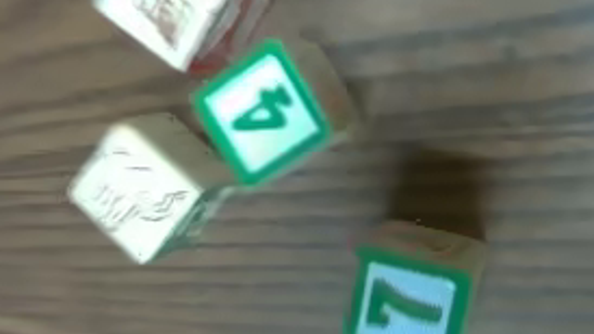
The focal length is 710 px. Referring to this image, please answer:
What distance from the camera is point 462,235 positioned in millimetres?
198

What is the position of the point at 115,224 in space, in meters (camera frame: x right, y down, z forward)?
(-0.051, 0.016, 0.203)

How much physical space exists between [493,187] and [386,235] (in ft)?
0.11

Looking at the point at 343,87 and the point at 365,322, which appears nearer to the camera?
the point at 365,322

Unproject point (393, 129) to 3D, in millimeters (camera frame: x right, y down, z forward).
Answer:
(28, -11, 201)

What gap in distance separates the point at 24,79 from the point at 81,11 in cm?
3.2

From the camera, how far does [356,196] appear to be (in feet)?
0.68

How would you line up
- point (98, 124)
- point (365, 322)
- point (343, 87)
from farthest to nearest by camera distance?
1. point (98, 124)
2. point (343, 87)
3. point (365, 322)

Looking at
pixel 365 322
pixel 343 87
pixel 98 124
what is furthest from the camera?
pixel 98 124

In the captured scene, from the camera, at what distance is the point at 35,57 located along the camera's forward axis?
23.9 centimetres

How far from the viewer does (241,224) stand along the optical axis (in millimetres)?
222

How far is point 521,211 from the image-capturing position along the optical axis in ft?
0.63

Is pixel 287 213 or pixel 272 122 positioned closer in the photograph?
pixel 272 122

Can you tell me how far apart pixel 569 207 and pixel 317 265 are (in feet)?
0.25

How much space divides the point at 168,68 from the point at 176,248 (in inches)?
2.21

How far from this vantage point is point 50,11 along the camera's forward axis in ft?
0.77

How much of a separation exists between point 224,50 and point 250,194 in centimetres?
4.6

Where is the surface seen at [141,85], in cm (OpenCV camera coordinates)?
(-4.8, -2.5, 22.7)

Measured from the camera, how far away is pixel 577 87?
18.2cm

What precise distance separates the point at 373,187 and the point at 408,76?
34 millimetres

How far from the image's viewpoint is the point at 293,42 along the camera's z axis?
0.622 ft

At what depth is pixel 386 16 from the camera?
7.75 inches

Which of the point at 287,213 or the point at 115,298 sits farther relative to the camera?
the point at 115,298
